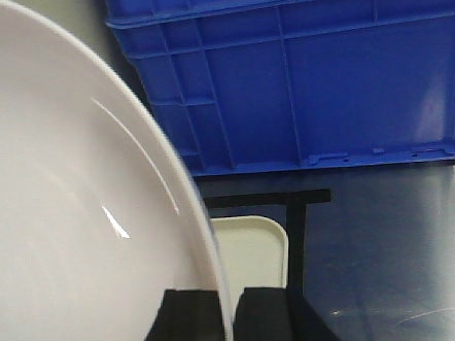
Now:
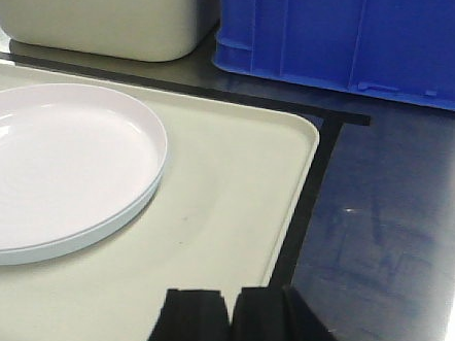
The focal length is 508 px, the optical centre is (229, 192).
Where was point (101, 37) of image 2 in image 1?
hidden
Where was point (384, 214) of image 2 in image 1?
[370, 308]
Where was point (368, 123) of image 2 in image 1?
[328, 198]
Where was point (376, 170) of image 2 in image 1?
[350, 255]
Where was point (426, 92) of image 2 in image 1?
[374, 150]
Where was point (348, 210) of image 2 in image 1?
[335, 313]
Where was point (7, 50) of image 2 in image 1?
out of view
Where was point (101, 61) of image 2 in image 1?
hidden
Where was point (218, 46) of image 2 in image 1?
hidden
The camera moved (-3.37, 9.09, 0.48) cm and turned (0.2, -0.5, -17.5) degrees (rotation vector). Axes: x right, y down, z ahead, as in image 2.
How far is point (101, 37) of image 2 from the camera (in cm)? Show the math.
Match in image 1: hidden, so can't triangulate
Depth by eye ≈ 50.7 cm
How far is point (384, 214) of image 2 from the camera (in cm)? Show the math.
Match in image 1: (370, 308)
Lens distortion: small
Without the rotation = (370, 308) rotated by (-0.2, 0.5, 17.5) degrees = (333, 348)
Parallax in y = 348 − 214 = 134 px
Pixels from centre = 348 − 192 = 156 px
Depth = (focal length × move down − pixels from centre × move ahead) / parallax = (508 × 9.09 − 156 × 0.48) / 134 = (4617.72 − 74.88) / 134 = 4542.84 / 134 = 33.9 cm
